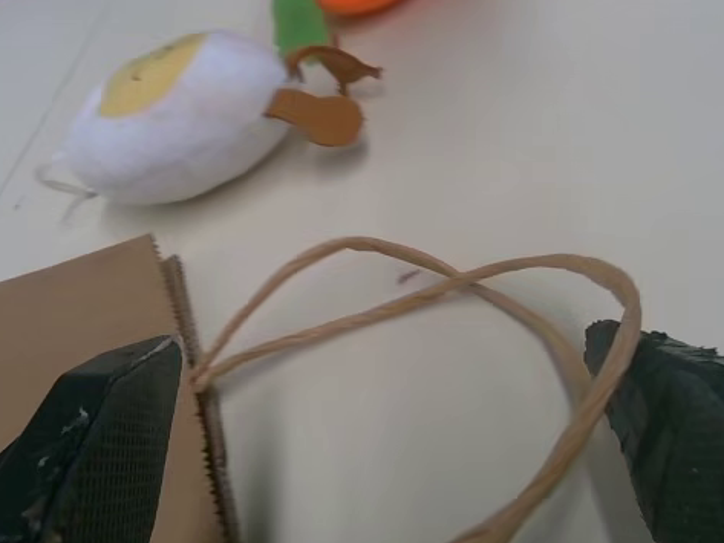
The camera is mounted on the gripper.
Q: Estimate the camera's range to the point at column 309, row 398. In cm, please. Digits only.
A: 14.0
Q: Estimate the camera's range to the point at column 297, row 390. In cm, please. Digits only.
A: 14.3
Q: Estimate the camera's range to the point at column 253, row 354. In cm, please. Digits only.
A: 15.1
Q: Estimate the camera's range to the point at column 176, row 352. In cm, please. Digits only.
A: 9.9
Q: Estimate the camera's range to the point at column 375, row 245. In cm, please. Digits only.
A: 15.9
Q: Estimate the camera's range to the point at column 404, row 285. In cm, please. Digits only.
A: 15.2
